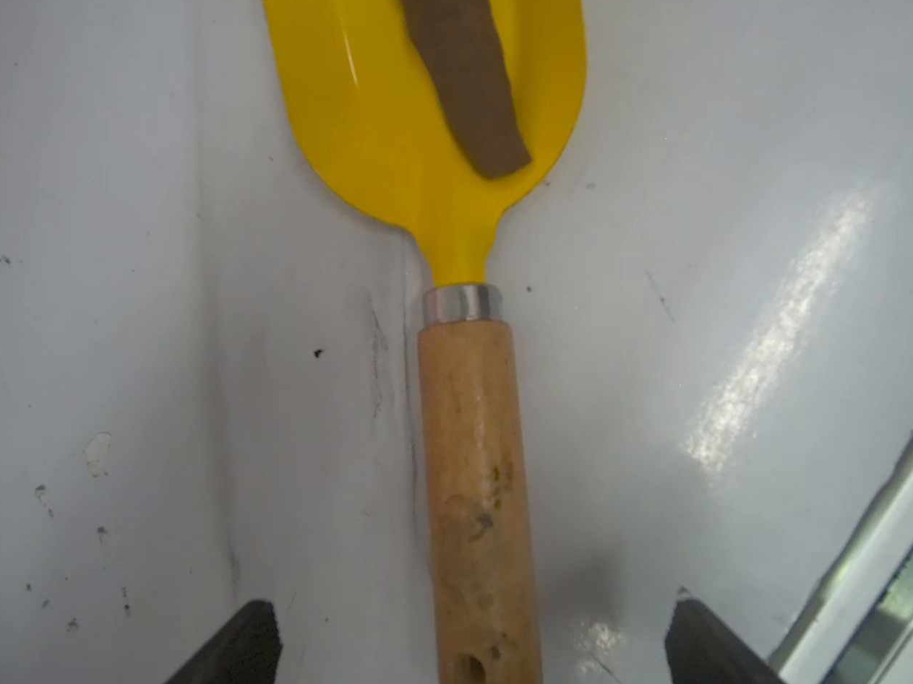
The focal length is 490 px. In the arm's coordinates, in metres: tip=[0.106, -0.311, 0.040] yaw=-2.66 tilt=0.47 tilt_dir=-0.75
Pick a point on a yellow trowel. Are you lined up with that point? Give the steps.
Yellow trowel: at (482, 505)
Where the gripper would land: (475, 631)
Gap right in the picture ~ 0.001 m
Gap up in the picture ~ 0.022 m
Picture right, in the arm's axes = (cos(yaw), sin(yaw)) = (cos(-2.66), sin(-2.66)) = (-0.886, -0.463)
Picture up, in the arm's axes = (-sin(yaw), cos(yaw)) = (0.463, -0.886)
Move = gap right * picture right + gap up * picture up = 0.001 * (-0.886, -0.463) + 0.022 * (0.463, -0.886) = (0.009, -0.020) m
Goal = tip + move = (0.106, -0.311) + (0.009, -0.020) = (0.115, -0.331) m
Distance to move = sqrt(0.009**2 + (-0.020)**2) = 0.022 m
Lined up (within 0.02 m)? 0.022 >= 0.02, so no
